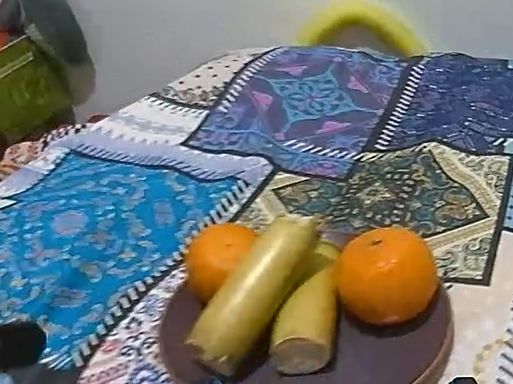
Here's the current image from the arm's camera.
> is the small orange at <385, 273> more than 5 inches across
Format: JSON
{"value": false}
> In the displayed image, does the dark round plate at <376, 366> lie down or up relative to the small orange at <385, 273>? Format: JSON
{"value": "down"}
